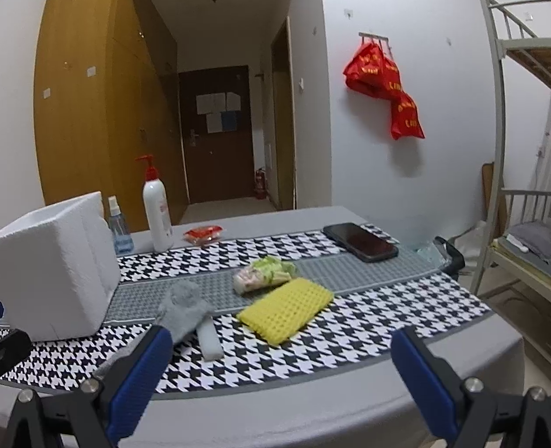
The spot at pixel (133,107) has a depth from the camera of one hundred seventy centimetres.
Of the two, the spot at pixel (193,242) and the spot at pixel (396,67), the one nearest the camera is the spot at pixel (193,242).
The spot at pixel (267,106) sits three hundred twenty-six centimetres from the camera.
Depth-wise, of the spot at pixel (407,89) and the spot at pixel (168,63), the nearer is the spot at pixel (407,89).
